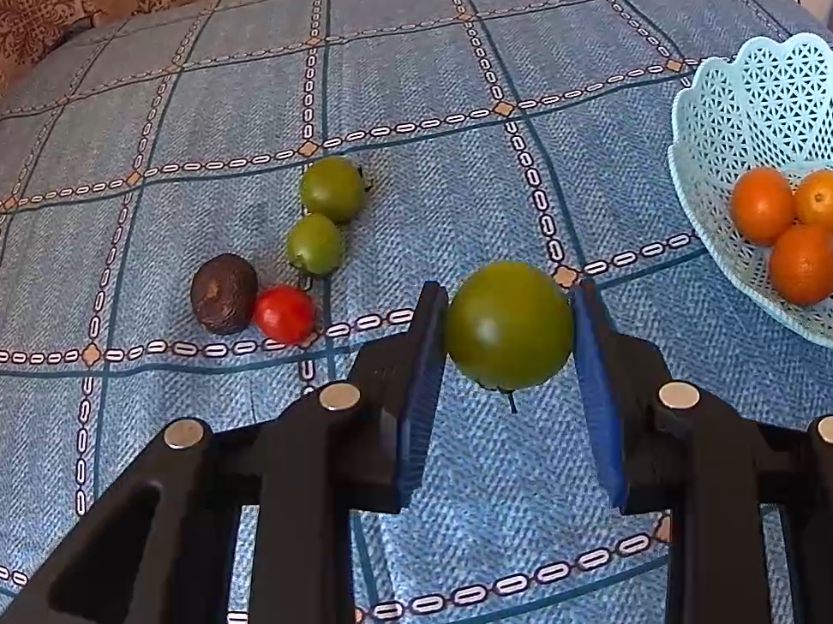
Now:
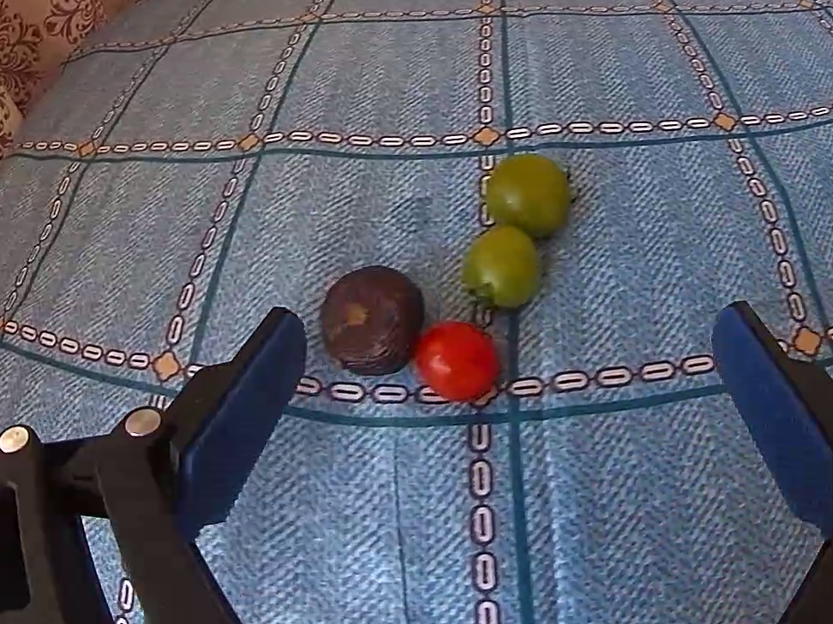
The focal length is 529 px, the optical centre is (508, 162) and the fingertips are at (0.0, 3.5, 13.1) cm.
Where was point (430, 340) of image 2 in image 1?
[261, 300]
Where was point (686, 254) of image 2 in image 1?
[458, 219]
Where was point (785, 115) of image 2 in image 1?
[560, 95]
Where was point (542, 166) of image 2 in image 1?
[340, 165]
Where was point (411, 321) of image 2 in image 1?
[248, 289]
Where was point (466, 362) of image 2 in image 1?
[289, 314]
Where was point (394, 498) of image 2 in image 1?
[252, 421]
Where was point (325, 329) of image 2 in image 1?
[194, 306]
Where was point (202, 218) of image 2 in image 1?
[105, 243]
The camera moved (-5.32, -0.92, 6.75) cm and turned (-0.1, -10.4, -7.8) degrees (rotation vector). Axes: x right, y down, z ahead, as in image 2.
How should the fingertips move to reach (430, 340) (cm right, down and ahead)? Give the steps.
Match in image 1: (261, 300)
Lens distortion: too large to triangulate
Depth ~ 16.4 cm
Right of the camera ~ -2.5 cm
Down from the camera ~ 5.8 cm
From the fingertips = (right, down, depth) - fingertips = (-2.5, 5.8, 16.4) - (0.0, 3.5, 13.1) = (-2.5, 2.3, 3.3) cm
Between the fingers? no
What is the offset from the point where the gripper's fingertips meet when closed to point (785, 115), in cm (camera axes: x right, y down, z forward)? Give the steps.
Match in image 1: (560, 95)
Lens distortion: too large to triangulate
Depth ~ 26.9 cm
Right of the camera ~ 15.7 cm
Down from the camera ~ -2.7 cm
From the fingertips = (right, down, depth) - fingertips = (15.7, -2.7, 26.9) - (0.0, 3.5, 13.1) = (15.7, -6.2, 13.8) cm
Between the fingers? no
